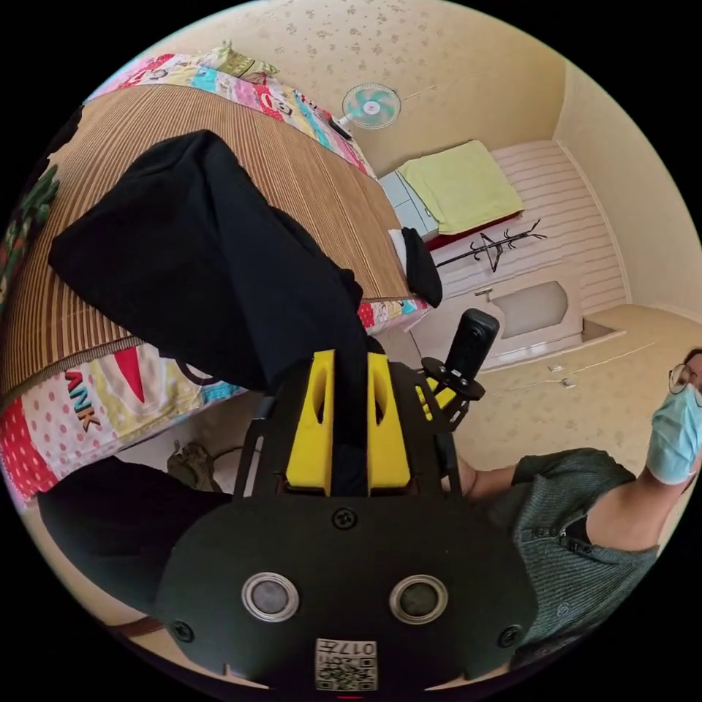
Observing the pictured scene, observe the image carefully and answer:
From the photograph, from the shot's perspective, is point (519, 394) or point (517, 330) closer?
point (519, 394)

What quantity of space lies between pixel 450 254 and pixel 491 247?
24.40 inches

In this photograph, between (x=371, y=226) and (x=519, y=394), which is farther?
(x=519, y=394)

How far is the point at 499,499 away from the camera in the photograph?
0.34m

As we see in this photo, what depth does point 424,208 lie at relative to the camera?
2.27 m

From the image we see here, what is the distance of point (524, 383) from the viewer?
1.46 m

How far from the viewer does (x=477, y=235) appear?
236.2 centimetres

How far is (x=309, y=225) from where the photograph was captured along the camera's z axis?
0.60m

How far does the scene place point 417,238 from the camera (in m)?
1.19

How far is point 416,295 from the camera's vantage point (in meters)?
1.26

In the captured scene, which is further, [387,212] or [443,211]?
[443,211]

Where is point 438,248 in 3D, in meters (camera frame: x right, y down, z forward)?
(1.294, -1.683, 2.771)

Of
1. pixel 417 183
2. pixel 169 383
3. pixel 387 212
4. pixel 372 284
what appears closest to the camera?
pixel 169 383

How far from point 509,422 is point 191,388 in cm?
170.1

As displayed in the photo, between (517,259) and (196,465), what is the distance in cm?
385.8

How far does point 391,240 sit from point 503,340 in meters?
2.46

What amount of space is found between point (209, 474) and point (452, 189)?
370.2 cm

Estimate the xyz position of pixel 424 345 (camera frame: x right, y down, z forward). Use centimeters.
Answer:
(115.2, -21.5, 327.2)

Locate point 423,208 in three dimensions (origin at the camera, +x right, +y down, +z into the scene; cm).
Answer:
(94.1, -202.6, 227.7)

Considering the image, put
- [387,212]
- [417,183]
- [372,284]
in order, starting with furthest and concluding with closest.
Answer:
1. [417,183]
2. [387,212]
3. [372,284]

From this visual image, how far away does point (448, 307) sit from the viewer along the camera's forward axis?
2892 mm

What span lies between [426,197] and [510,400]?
266.5 centimetres

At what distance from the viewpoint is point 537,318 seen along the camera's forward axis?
2210 millimetres
